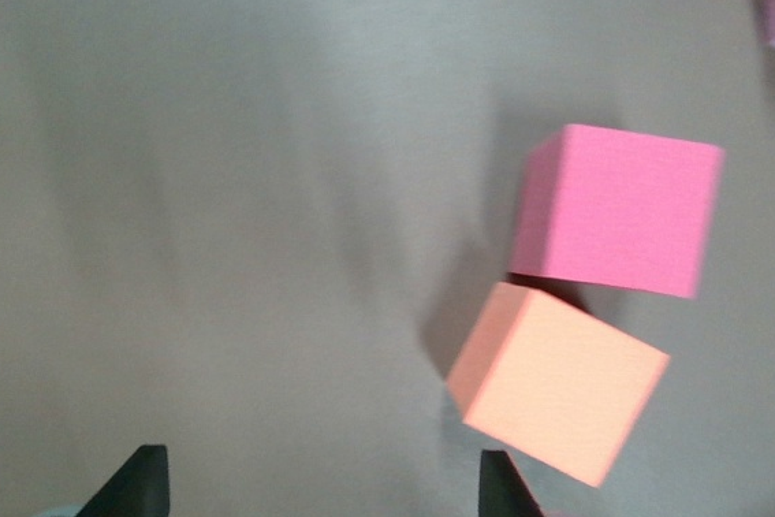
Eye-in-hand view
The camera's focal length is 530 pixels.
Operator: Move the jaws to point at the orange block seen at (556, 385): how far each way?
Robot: 0.087 metres right and 0.017 metres up
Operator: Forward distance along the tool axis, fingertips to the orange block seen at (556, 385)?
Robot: Roughly 0.043 metres
